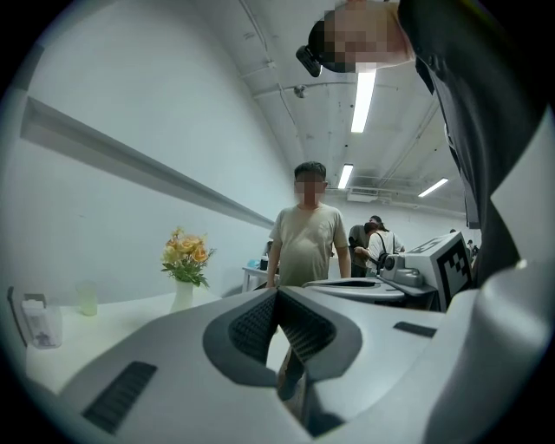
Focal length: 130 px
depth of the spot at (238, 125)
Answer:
131.6 cm
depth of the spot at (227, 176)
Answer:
130.0 cm
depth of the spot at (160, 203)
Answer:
76.2 cm
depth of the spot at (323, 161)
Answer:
337.8 cm
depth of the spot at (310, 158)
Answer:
333.2 cm
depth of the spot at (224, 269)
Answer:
149.8 cm
